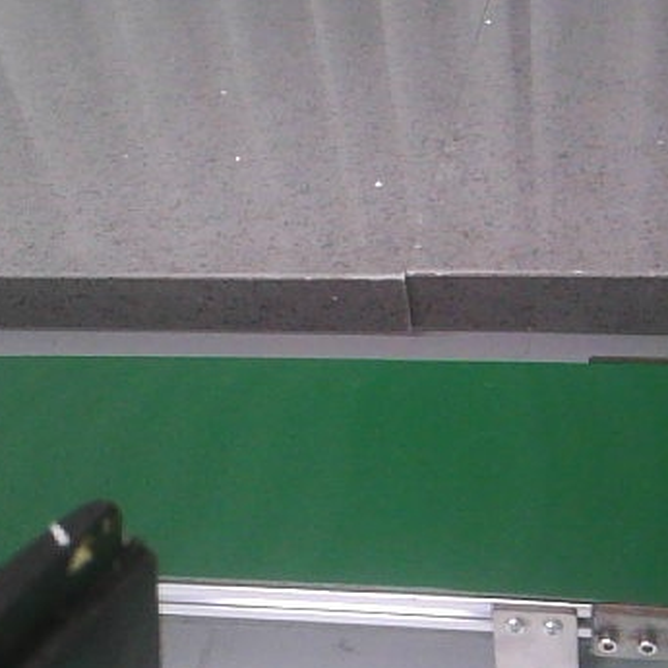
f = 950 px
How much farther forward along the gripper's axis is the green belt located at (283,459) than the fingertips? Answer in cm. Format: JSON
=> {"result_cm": 30.1}
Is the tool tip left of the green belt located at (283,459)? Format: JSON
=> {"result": false}
